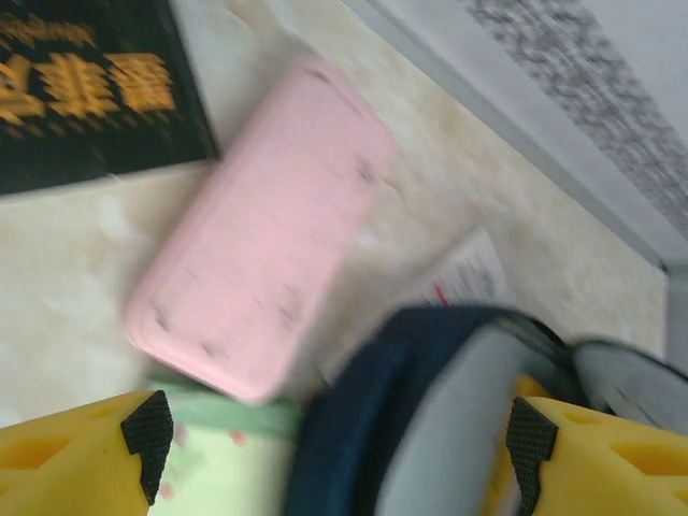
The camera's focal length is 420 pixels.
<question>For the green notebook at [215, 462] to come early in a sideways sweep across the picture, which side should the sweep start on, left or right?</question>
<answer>Left.</answer>
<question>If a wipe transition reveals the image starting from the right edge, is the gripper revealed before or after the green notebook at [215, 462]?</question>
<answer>Before.</answer>
